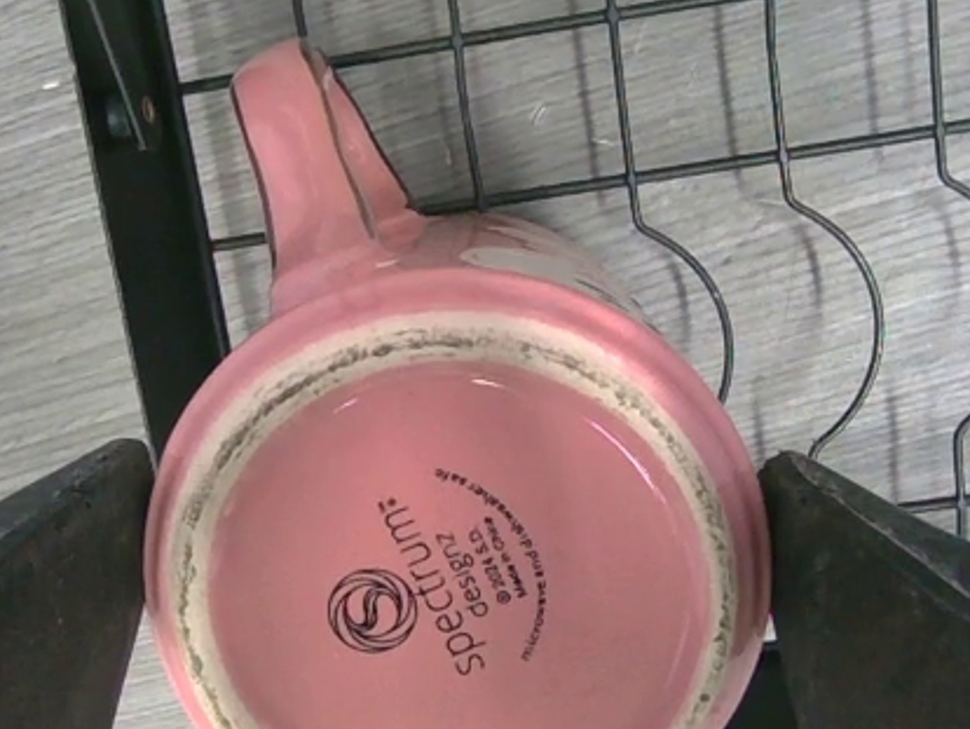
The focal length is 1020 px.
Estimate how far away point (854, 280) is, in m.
0.26
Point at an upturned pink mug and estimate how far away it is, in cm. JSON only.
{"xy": [465, 596], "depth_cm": 12.7}
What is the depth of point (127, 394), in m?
0.28
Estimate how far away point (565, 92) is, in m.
0.26
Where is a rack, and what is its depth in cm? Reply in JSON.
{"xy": [99, 10], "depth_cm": 18.9}
